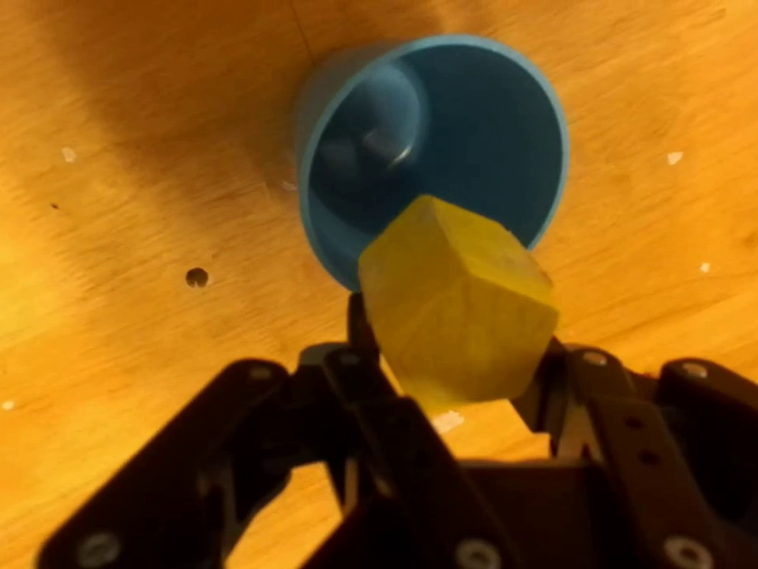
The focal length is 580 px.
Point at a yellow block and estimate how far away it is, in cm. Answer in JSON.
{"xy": [461, 308], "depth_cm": 12.2}
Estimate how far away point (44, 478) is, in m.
0.279
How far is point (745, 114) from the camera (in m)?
0.270
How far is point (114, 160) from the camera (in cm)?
22.1
